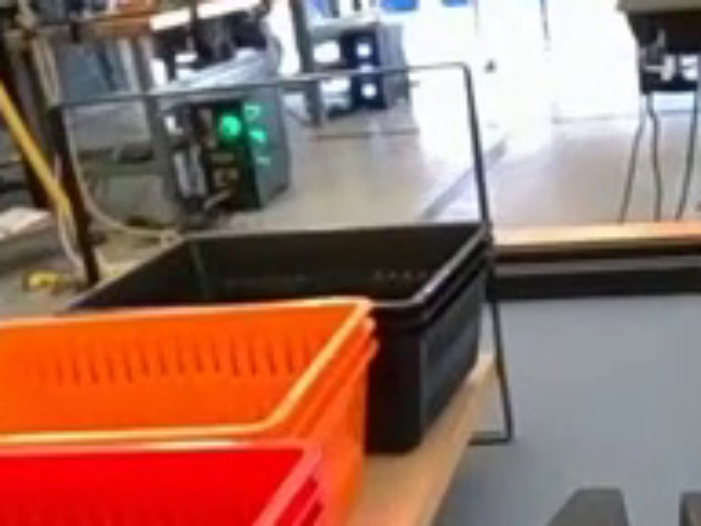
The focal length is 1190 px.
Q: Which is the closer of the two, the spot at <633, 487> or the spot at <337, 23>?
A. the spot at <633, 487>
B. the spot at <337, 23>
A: A.
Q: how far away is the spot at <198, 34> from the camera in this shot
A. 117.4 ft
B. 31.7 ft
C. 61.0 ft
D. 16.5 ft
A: D.
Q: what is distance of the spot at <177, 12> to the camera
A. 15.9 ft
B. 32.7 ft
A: A.
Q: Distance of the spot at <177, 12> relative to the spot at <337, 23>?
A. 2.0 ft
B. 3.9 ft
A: A.
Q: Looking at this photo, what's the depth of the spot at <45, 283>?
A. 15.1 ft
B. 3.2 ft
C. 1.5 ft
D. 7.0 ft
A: A.
